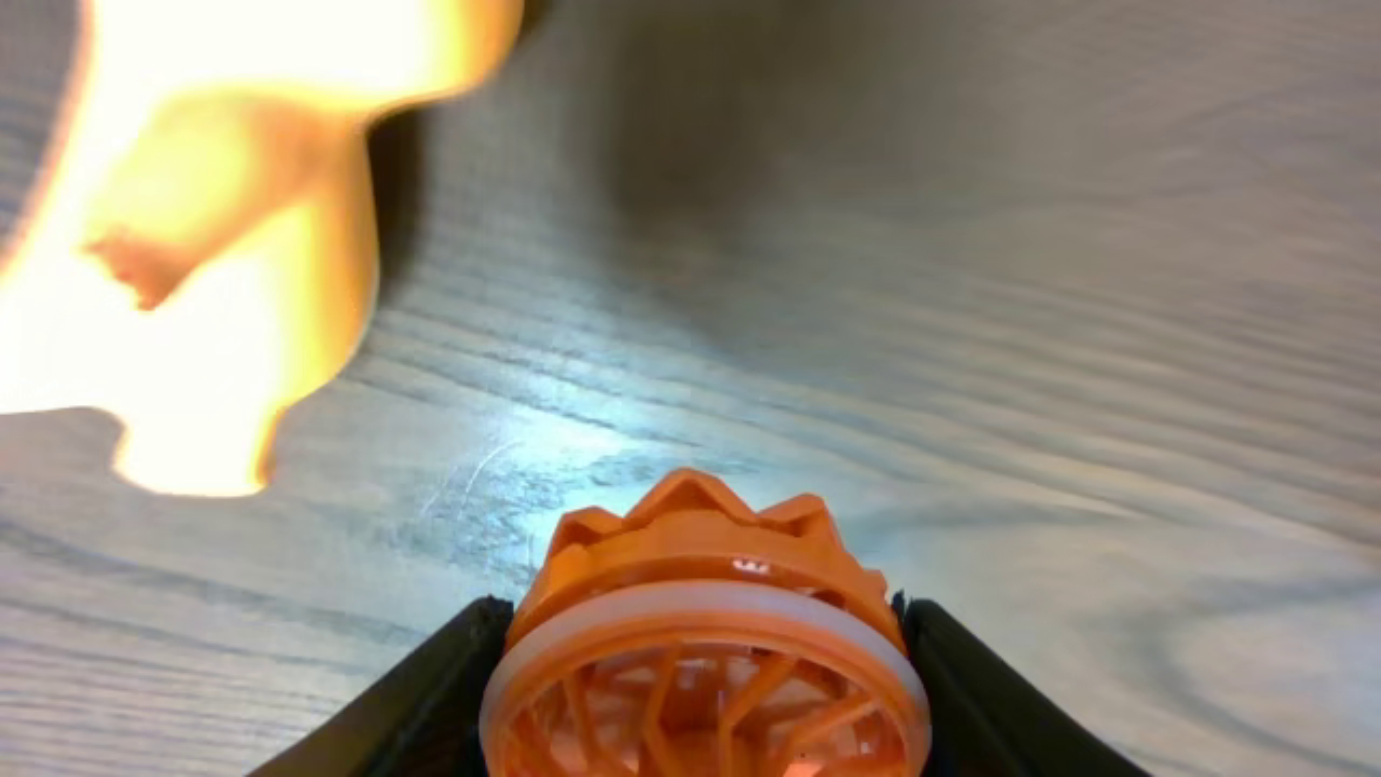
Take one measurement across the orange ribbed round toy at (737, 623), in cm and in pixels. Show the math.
Real size: about 4.1 cm
Endpoints: (514, 623), (896, 623)
Size in the image = 896 - 514 = 382 px
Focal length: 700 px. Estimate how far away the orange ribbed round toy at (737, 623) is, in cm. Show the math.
Depth = focal length * real size / size in the image = 700 * 4.1 / 382 = 7.5 cm
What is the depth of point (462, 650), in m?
0.077
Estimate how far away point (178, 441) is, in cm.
13.0
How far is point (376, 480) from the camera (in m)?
0.191
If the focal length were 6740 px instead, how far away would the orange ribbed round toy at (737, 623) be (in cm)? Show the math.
Depth = focal length * real size / size in the image = 6740 * 4.1 / 382 = 72.3 cm
